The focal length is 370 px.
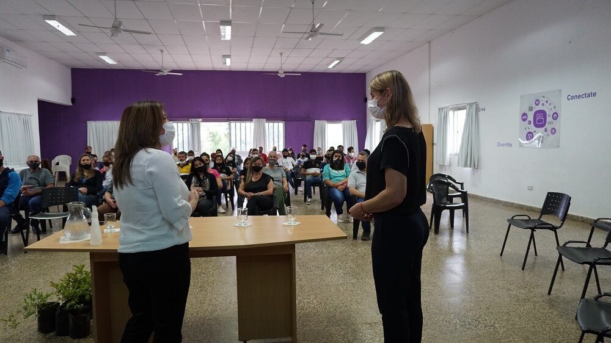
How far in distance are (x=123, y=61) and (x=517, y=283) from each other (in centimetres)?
1269

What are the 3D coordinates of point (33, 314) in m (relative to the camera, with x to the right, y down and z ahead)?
(-2.06, 1.08, 2.80)

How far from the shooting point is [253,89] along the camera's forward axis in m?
14.3

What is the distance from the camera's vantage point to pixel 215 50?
432 inches

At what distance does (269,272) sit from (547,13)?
6.96 meters

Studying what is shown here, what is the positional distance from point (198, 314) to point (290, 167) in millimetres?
7238

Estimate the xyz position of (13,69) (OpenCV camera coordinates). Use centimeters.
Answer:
(-754, -263, 953)

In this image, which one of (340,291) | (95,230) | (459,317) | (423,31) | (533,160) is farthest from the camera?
(423,31)

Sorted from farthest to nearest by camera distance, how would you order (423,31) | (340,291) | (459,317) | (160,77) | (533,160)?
(160,77)
(423,31)
(533,160)
(340,291)
(459,317)

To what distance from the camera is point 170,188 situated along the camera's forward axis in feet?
5.32

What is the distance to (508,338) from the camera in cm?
254

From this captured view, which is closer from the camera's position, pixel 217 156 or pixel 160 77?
pixel 217 156

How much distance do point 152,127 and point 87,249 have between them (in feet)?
3.26

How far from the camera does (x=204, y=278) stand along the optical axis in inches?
147

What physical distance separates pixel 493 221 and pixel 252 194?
4019 millimetres

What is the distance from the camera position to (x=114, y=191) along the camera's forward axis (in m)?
1.65

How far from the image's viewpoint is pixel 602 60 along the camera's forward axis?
5605 millimetres

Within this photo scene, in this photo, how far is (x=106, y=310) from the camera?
93.7 inches

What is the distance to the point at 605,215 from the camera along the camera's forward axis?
5.64 metres

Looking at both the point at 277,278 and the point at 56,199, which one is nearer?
the point at 277,278

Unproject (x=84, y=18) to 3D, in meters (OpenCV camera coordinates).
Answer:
(-4.67, -3.25, 7.79)

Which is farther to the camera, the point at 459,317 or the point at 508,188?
the point at 508,188

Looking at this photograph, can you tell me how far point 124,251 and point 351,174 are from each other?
409cm
